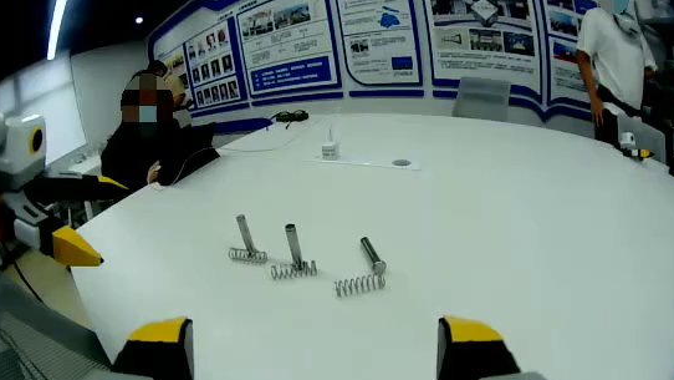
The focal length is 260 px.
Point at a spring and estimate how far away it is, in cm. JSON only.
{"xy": [357, 285], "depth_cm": 25.9}
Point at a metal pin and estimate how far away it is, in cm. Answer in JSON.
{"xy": [377, 264], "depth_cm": 26.6}
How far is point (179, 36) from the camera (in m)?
2.97
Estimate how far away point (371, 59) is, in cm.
202.9
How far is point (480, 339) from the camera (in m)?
0.07
